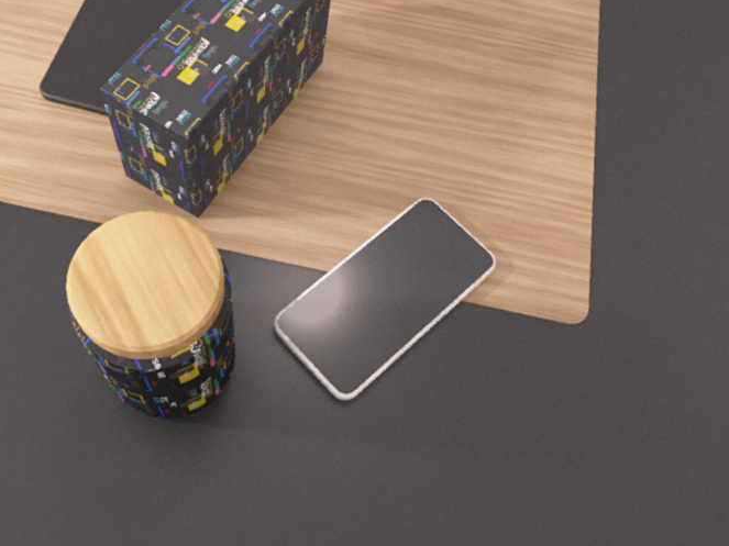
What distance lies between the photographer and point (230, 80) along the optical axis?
0.43 m

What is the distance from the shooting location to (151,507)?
0.41 meters

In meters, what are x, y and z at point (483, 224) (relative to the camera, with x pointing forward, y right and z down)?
(0.524, 0.086, -0.035)

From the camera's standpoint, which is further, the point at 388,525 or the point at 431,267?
the point at 431,267

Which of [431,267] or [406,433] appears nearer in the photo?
[406,433]

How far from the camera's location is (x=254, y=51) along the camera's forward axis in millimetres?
439

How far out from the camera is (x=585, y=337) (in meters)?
0.50

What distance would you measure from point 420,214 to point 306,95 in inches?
5.30

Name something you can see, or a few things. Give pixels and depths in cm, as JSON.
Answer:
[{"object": "jar", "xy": [155, 312], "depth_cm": 33.0}, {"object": "box", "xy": [211, 89], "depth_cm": 42.3}, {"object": "phone", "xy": [384, 298], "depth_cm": 47.9}]

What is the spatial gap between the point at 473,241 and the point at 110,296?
0.874 feet

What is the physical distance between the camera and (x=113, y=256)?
338 millimetres

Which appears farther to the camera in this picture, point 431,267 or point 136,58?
point 431,267

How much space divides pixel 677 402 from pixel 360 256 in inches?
9.12

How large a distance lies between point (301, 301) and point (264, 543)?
5.93 inches

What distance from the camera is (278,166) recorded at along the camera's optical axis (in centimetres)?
52.0

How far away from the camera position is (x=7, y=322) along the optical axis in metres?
0.44

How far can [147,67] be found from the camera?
16.65 inches

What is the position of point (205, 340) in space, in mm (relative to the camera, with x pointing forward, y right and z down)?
(346, -78, 33)
